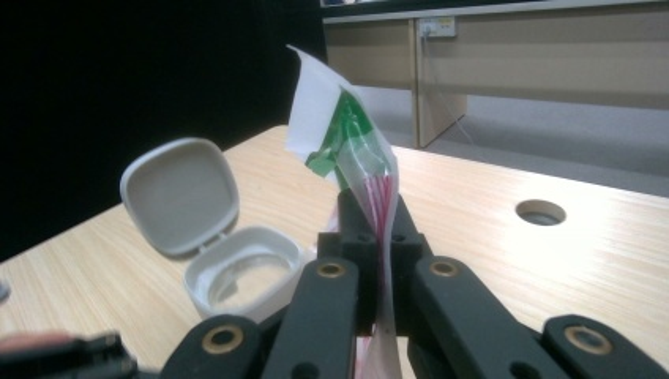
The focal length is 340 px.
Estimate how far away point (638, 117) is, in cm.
184.7
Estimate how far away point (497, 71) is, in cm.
149.6
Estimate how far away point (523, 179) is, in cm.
44.1
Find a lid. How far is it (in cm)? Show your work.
Position in the image: (180, 196)
Edges: (134, 220), (230, 172)
Size in the image = √((230 − 134)² + (220 − 172)²) = 107 px
Real size ≈ 7.3 cm
Depth = focal length × real size / size in the image = 340 × 7.3 / 107 = 23.2 cm
